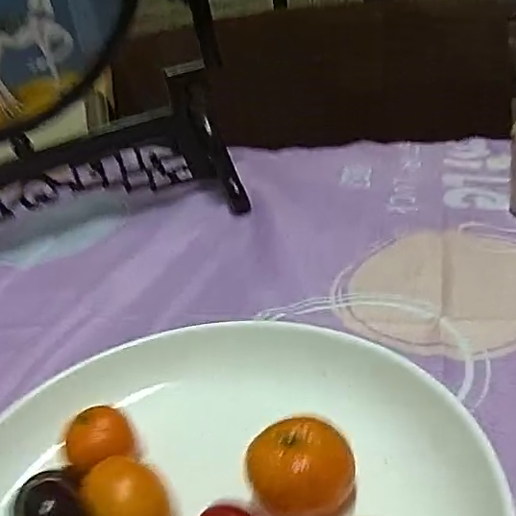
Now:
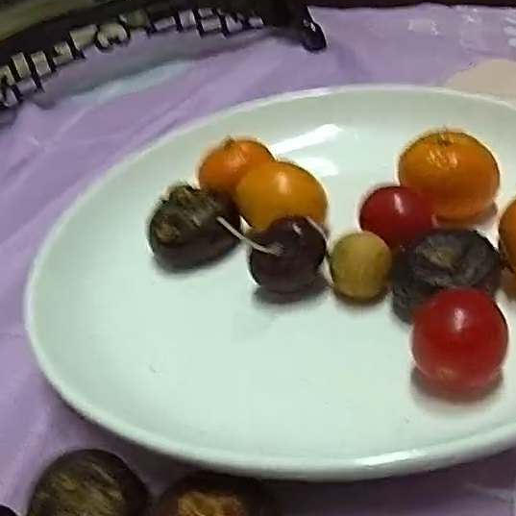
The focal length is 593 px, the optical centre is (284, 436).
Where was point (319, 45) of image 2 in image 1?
[243, 208]
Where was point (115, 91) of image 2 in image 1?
[42, 254]
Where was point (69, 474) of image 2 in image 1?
out of view
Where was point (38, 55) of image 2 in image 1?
out of view
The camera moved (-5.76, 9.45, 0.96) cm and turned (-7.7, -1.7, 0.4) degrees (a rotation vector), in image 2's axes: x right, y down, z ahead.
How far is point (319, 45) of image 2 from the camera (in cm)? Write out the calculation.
Match in image 1: (243, 208)
Lens distortion: too large to triangulate
Depth ~ 46.8 cm
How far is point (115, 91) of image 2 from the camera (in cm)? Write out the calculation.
Match in image 1: (42, 254)
Lens distortion: too large to triangulate
Depth ~ 49.2 cm
